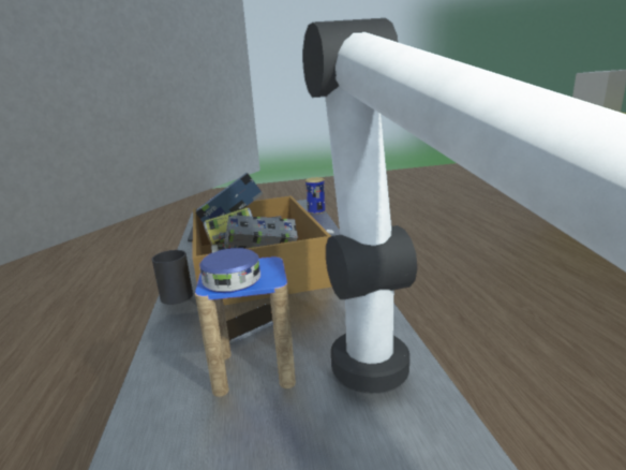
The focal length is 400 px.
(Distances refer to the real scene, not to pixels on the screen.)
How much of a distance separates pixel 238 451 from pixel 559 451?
132.7 cm

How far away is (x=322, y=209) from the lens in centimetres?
145.1

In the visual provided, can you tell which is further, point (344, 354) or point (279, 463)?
point (344, 354)

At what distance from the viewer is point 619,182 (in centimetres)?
21.2

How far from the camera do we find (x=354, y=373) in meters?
0.588

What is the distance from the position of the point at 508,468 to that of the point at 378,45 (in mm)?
495

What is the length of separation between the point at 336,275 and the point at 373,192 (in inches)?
5.05

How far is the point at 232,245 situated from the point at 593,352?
5.748ft

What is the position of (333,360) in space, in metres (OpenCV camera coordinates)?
(0.032, 0.192, 0.619)

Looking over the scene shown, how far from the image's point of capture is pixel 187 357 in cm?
68.7

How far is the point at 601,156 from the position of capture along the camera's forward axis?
8.78 inches

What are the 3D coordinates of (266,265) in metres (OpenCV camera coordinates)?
(-0.073, 0.048, 0.623)

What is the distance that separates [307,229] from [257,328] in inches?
14.86

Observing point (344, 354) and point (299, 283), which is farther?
point (299, 283)

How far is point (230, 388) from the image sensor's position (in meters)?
0.610

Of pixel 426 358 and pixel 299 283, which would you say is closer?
pixel 426 358

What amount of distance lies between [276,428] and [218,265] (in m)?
0.233

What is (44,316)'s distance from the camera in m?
2.353

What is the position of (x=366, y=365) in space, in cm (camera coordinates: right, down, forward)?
(7.8, 19.3, 60.0)

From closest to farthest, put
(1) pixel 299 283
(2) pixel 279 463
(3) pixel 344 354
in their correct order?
1. (2) pixel 279 463
2. (3) pixel 344 354
3. (1) pixel 299 283

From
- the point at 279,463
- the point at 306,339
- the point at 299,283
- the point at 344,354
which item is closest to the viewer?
the point at 279,463

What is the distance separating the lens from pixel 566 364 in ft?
5.853

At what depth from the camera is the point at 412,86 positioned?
0.364 m
